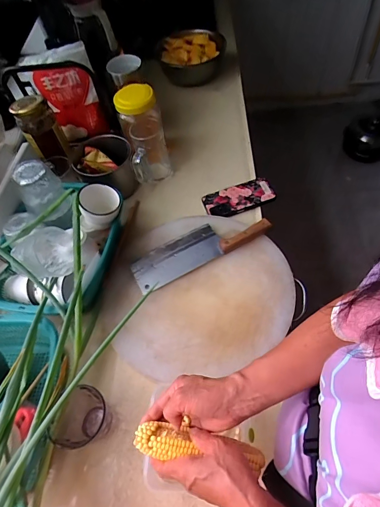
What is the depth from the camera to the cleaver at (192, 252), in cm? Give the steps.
Edge pixels: (136, 282), (265, 218)
True span across the line of sight ≈ 30.1 cm
Apparent span = sqrt((265 - 136)^2 + (282 - 218)^2) = 144 px
Focal length ≈ 330 px
Depth = focal length * true span / apparent span = 330 * 30.1 / 144 = 69.0 cm
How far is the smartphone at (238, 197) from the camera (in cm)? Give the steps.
Edge pixels: (205, 210), (272, 187)
True span across the line of sight ≈ 16.7 cm
Apparent span = sqrt((272 - 205)^2 + (210 - 187)^2) = 71 px
Depth = focal length * true span / apparent span = 330 * 16.7 / 71 = 77.6 cm
